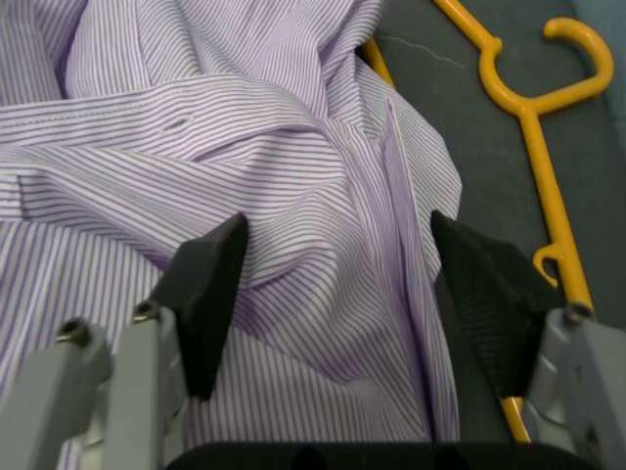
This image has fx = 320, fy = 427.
- the spot at [297, 160] camera depth: 16.9 centimetres.
- the spot at [422, 404] camera depth: 15.0 centimetres.
- the shirt at pixel [245, 186] z distance from camera: 15.9 centimetres.
